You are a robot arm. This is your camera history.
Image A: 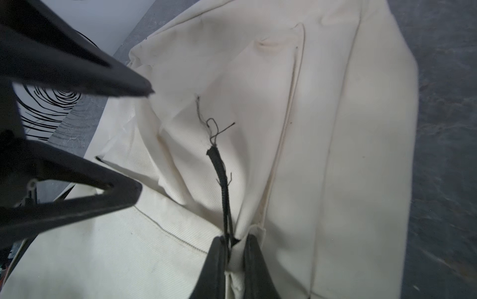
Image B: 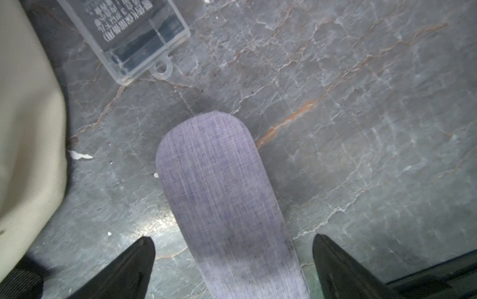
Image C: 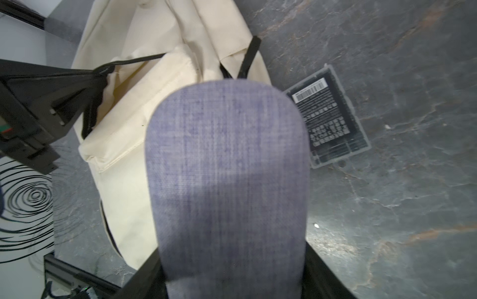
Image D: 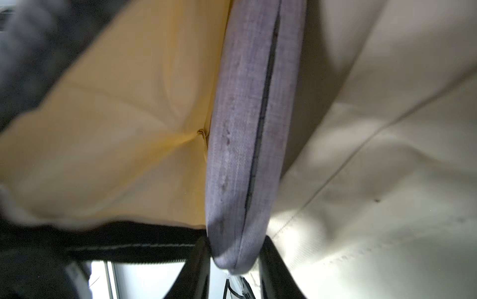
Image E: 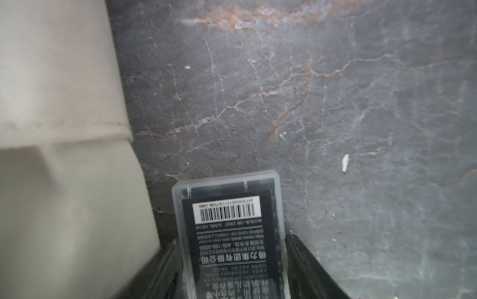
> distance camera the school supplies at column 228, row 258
8.7cm.
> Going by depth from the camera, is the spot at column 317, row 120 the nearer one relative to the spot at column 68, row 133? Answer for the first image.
Yes.
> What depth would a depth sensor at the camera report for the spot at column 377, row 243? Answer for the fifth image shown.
9.3cm.
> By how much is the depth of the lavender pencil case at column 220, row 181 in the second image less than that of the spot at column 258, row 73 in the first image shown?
5.2cm.
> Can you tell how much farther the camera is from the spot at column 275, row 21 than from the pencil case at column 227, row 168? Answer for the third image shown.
15.3cm.
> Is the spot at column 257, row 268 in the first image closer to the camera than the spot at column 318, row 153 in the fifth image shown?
Yes.
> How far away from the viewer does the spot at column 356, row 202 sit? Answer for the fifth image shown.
9.1cm.
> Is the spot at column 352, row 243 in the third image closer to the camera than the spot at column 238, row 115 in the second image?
No.
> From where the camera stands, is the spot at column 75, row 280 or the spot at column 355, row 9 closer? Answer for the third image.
The spot at column 355, row 9.
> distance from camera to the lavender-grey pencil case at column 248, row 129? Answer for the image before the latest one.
6.8cm.
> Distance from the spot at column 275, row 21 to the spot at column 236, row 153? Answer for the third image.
22.1cm.
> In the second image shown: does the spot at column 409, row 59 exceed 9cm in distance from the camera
Yes.
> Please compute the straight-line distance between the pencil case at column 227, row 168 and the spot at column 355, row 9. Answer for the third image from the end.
22.2cm.
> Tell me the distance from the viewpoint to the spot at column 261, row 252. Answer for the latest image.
8.7cm.
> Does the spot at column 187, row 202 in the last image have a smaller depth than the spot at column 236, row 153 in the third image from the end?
No.
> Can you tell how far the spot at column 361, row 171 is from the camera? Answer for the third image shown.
16.9cm.
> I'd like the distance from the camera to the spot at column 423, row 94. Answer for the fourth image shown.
4.6cm.
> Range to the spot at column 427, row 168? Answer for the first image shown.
12.2cm.
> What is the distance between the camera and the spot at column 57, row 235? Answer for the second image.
12.6cm.
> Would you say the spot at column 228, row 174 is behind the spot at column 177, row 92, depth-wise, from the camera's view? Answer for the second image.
No.
